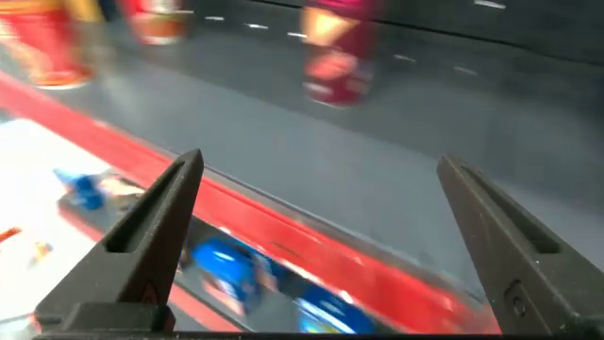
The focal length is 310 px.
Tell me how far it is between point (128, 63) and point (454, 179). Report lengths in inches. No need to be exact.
20 inches

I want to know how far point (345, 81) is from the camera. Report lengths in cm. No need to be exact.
35 centimetres

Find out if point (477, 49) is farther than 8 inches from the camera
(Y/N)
Y

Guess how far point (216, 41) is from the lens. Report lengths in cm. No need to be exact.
52 centimetres

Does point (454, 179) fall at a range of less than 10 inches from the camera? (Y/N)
Y

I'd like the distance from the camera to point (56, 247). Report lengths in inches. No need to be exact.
31 inches

